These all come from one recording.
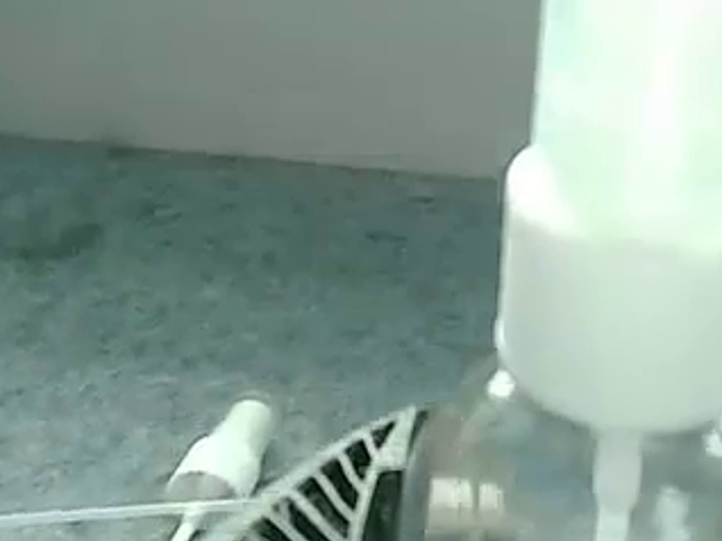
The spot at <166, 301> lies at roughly 16.4 inches from the camera.
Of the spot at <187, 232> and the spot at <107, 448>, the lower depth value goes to the spot at <107, 448>.
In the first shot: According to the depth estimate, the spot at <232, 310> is 16.0 inches from the camera.
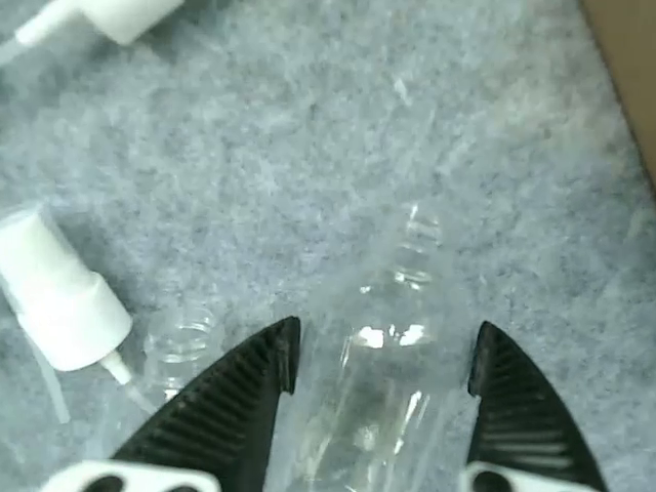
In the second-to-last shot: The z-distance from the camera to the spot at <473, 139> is 18.7 inches.
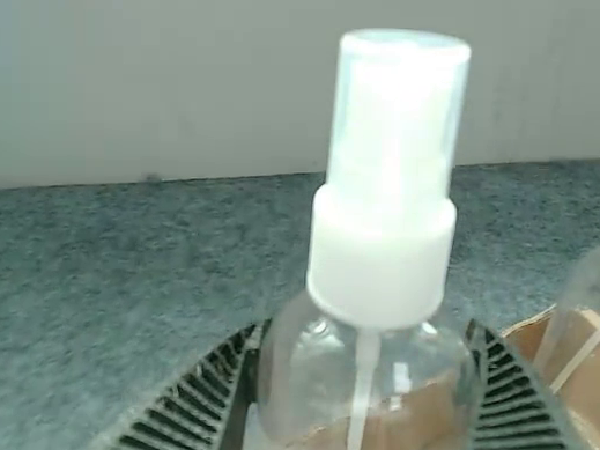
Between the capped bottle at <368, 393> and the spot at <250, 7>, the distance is 9.6 inches.
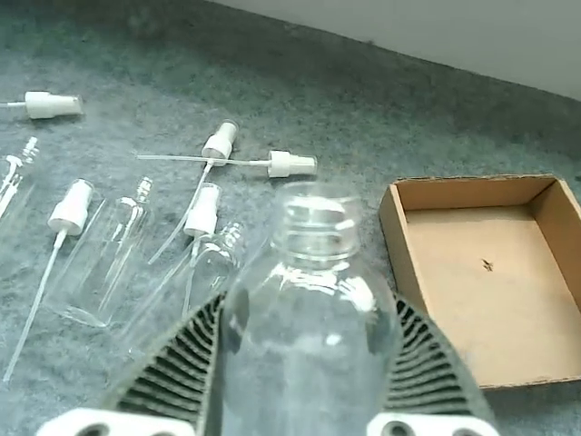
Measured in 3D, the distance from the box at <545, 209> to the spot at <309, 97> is 9.1 inches.
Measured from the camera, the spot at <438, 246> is 13.0 inches away.
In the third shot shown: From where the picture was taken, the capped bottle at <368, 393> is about 3.3 inches away.
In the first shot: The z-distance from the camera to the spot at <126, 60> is 19.8 inches.
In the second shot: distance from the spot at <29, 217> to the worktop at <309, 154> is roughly 2.7 inches
